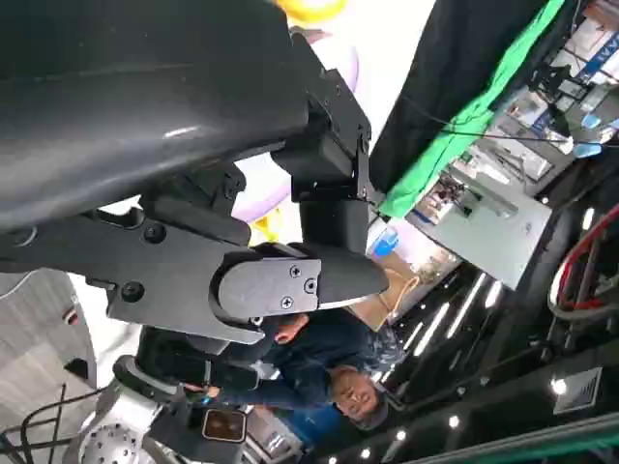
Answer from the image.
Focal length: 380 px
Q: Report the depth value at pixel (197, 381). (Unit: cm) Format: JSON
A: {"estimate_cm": 37.2}
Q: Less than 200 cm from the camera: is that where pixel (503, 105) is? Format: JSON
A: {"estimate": true}
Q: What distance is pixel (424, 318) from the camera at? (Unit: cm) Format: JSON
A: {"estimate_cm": 624.2}
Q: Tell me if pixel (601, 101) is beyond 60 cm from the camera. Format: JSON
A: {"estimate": true}
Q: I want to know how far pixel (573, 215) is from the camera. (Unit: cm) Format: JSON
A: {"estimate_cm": 514.3}
